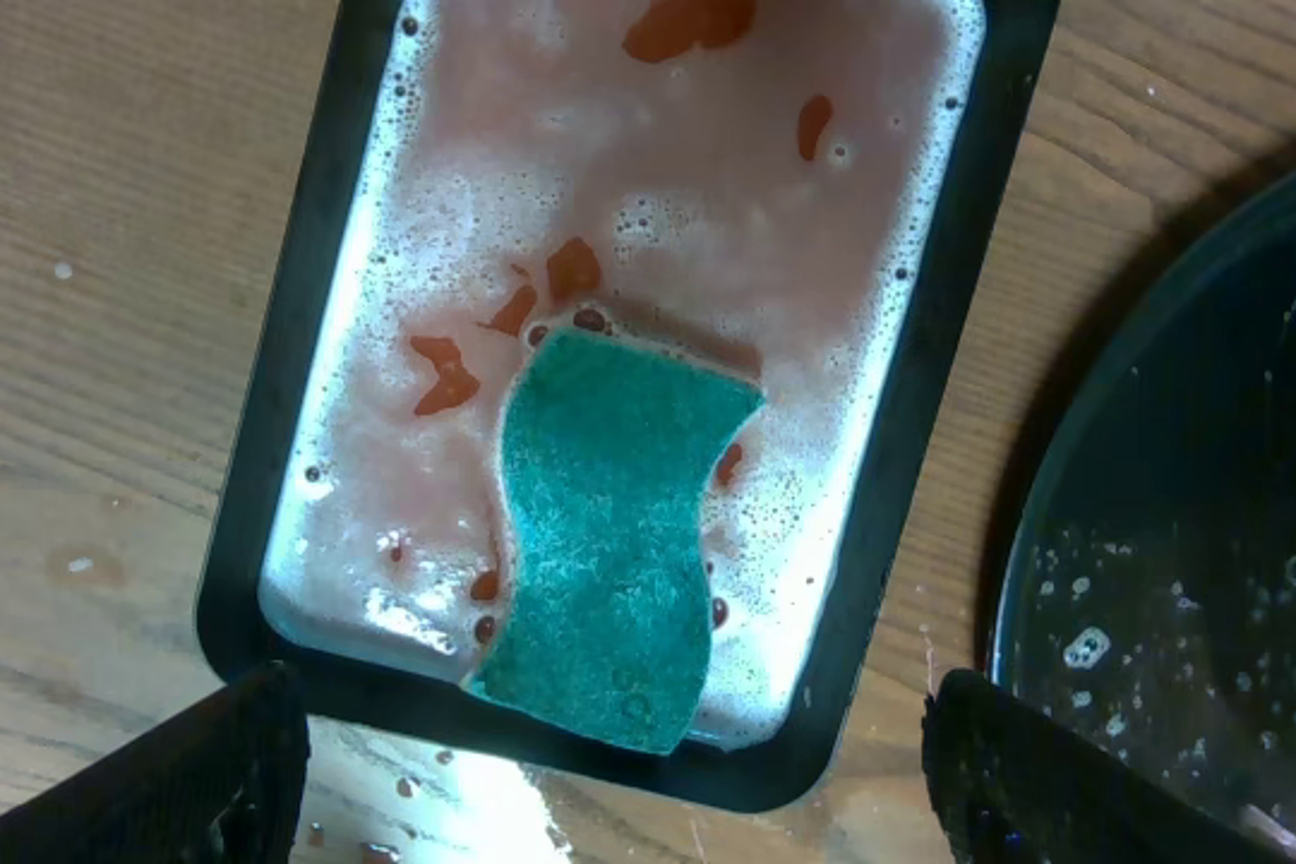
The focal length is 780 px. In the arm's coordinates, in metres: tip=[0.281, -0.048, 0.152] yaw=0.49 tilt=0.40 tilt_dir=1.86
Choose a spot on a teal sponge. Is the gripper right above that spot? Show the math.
Teal sponge: at (613, 541)
Going straight down, the gripper lands at: (576, 517)
Offset right in the picture ≈ 0.011 m
Offset up in the picture ≈ -0.007 m
Picture right, in the arm's axes = (cos(yaw), sin(yaw)) = (cos(0.49), sin(0.49)) = (0.882, 0.471)
Picture up, in the arm's axes = (-sin(yaw), cos(yaw)) = (-0.471, 0.882)
Move = offset right × picture right + offset up × picture up = 0.011 × (0.882, 0.471) + (-0.007) × (-0.471, 0.882) = (0.013, -0.001) m
Goal = tip + move = (0.281, -0.048) + (0.013, -0.001) = (0.294, -0.049) m
Distance to move = √(0.013² + (-0.001)²) = 0.013 m
Lined up (within 0.02 m)? 0.013 < 0.02, so yes
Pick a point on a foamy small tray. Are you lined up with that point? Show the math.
Foamy small tray: at (908, 457)
Going straight down, the gripper lands at: (576, 517)
Offset right in the picture ≈ 0.103 m
Offset up in the picture ≈ 0.017 m
Picture right, in the arm's axes = (cos(yaw), sin(yaw)) = (cos(0.49), sin(0.49)) = (0.882, 0.471)
Picture up, in the arm's axes = (-sin(yaw), cos(yaw)) = (-0.471, 0.882)
Move = offset right × picture right + offset up × picture up = 0.103 × (0.882, 0.471) + 0.017 × (-0.471, 0.882) = (0.083, 0.064) m
Goal = tip + move = (0.281, -0.048) + (0.083, 0.064) = (0.364, 0.016) m
Distance to move = √(0.083² + 0.064²) = 0.105 m
Lined up (within 0.02 m)? 0.105 ≥ 0.02, so no
